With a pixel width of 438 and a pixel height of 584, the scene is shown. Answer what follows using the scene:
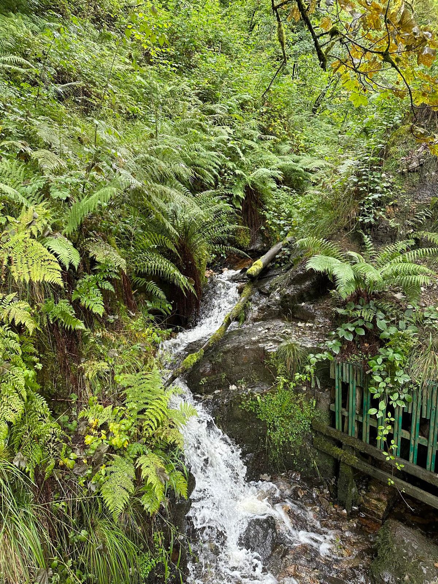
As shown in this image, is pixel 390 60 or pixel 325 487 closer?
pixel 390 60

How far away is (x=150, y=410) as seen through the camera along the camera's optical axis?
2861mm

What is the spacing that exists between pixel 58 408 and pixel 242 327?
285 cm

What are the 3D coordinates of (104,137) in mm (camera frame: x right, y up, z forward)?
(-1459, 1982, 3979)

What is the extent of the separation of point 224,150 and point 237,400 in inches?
219

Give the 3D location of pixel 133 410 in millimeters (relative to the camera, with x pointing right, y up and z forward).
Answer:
(-790, -1102, 2885)

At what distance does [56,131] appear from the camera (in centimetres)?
379

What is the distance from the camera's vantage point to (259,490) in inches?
150

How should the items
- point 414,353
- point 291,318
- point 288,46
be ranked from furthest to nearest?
point 288,46 → point 291,318 → point 414,353

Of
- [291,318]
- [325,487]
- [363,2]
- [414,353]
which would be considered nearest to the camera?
[363,2]

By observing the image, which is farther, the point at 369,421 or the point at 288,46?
the point at 288,46

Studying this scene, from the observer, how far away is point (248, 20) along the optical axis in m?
12.5

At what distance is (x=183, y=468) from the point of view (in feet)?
10.6

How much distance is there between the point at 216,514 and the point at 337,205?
4756 millimetres

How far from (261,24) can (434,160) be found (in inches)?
492

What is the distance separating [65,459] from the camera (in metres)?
2.52

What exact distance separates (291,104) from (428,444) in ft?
35.2

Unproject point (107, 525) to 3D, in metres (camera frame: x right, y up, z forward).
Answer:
(-0.92, -1.94, 2.58)

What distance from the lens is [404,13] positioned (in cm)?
154

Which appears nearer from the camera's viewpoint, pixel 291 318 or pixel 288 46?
pixel 291 318

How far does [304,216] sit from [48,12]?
692 centimetres

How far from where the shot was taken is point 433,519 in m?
3.28

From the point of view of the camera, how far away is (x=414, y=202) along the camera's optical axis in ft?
15.8
